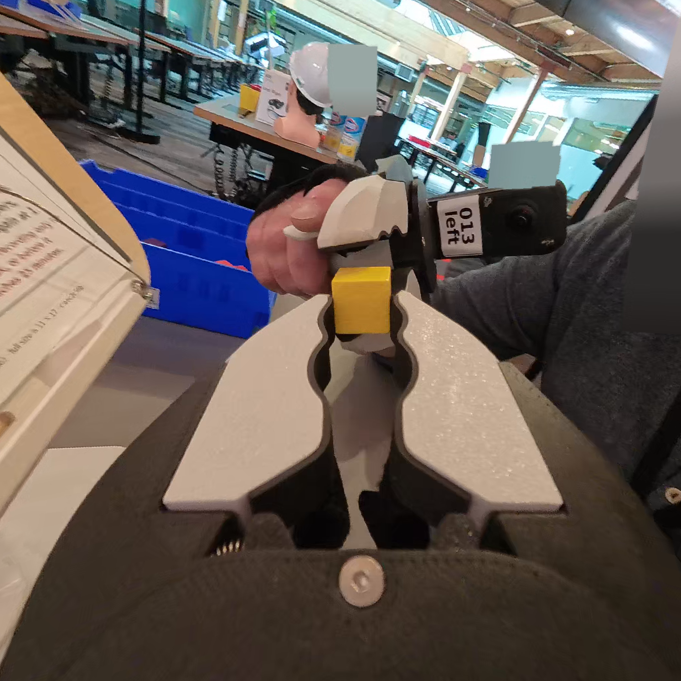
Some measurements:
- Find the real distance, not the image one, between the spot at pixel <354, 149> and the spot at pixel <324, 203>.
- Somewhere around 171.2 centimeters.
- Find the real distance, not the image one, between the spot at pixel <137, 490> and the spot at pixel <443, 582>.
- Somewhere around 5.2 centimeters.
- Find the real distance, not the image one, between the spot at pixel <358, 282> and the spot at pixel <312, 124>.
- Somewhere around 177.5 centimeters.
- Say the depth of the spot at pixel <324, 203>.
- That's 17.3 centimeters.
- Distance of the spot at pixel <312, 124> from the lens?
- The spot at pixel <312, 124> sits about 161.5 centimeters away.
- How far back from the lens is the spot at pixel <443, 582>?
- Roughly 4.9 centimeters.
- How far away from the viewer does the spot at pixel <137, 490> sit?
- Roughly 6.7 centimeters.
- Can you tell if the spot at pixel <358, 282> is closer to the camera than the spot at pixel <144, 333>?
- yep
